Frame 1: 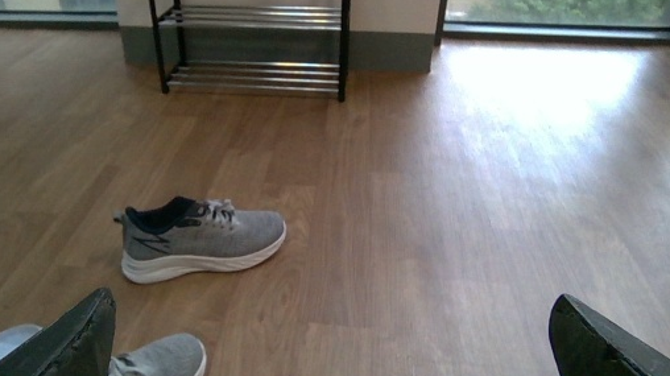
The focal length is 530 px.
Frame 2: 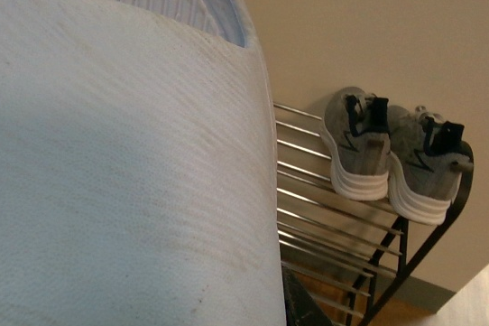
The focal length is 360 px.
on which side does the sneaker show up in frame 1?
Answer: left
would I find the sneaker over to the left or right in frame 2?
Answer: right
